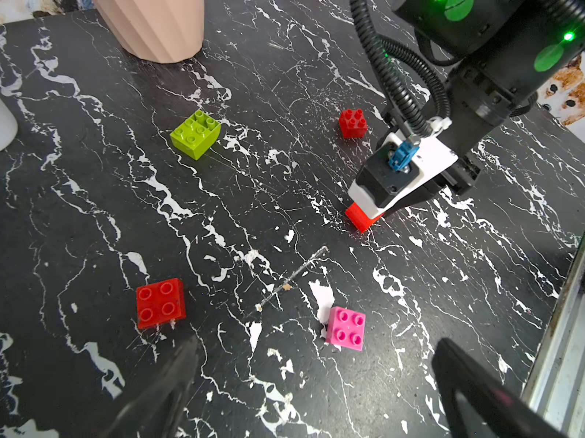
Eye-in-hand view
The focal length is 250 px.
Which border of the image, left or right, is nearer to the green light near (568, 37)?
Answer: right
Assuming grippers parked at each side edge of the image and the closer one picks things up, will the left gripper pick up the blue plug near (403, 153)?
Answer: no
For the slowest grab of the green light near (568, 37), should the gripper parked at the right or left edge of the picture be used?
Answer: left
